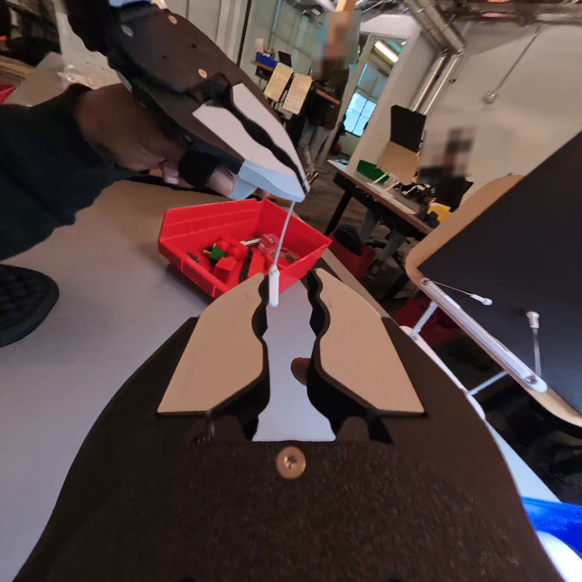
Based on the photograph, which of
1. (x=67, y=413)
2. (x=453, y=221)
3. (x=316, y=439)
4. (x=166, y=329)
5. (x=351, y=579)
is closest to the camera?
(x=351, y=579)

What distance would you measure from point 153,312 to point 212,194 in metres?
0.522

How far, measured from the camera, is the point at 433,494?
0.045 meters

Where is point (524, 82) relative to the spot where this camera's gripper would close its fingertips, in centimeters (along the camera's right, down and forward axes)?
(319.7, -284.4, 319.3)

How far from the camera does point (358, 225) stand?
361.6 centimetres

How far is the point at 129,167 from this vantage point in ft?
0.677

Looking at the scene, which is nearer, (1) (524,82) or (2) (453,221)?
(2) (453,221)

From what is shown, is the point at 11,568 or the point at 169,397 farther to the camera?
the point at 11,568

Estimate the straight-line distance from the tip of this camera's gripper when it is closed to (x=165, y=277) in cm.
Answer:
36.7

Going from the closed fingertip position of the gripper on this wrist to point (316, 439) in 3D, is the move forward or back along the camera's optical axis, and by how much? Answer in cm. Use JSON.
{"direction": "forward", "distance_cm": 18.0}

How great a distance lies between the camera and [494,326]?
0.364m

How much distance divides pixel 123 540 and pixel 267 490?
0.024 metres

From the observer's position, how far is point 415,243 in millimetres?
3752

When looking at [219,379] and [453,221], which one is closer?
[219,379]

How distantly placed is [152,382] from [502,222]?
1.709 feet

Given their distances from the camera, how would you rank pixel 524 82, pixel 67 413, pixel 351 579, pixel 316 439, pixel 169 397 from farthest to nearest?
pixel 524 82 > pixel 316 439 > pixel 67 413 > pixel 169 397 > pixel 351 579

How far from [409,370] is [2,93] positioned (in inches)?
42.29

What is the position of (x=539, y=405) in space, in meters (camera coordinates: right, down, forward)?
(1.634, 0.756, 1.608)

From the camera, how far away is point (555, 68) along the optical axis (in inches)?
122.43

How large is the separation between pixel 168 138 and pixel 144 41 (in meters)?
0.049

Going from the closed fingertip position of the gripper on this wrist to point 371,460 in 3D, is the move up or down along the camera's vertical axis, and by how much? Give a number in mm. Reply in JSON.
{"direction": "down", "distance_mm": 43}

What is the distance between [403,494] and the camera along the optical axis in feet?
0.148

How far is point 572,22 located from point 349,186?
3774 mm

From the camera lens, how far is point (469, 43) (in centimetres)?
380.6

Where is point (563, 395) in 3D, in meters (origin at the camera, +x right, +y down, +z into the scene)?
(0.340, 0.130, 0.305)

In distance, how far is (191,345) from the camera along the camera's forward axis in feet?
0.268

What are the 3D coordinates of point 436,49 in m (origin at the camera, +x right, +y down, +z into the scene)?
(2.425, -4.037, 4.083)
